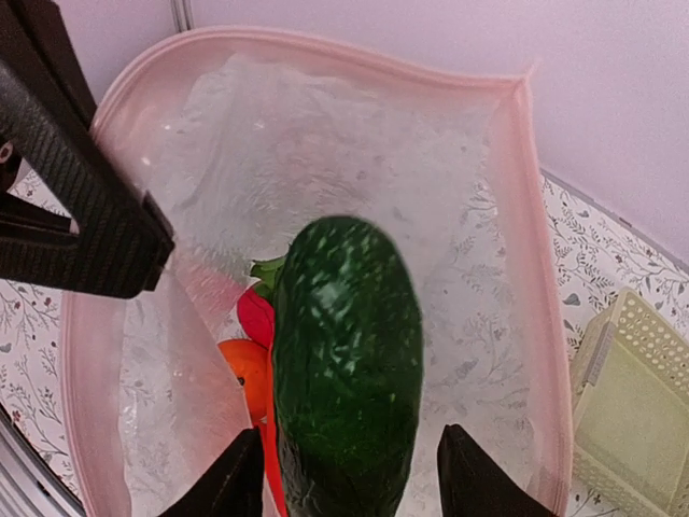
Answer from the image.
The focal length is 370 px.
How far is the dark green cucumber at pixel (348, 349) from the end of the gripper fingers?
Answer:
1.4 in
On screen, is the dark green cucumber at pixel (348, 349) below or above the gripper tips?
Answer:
above
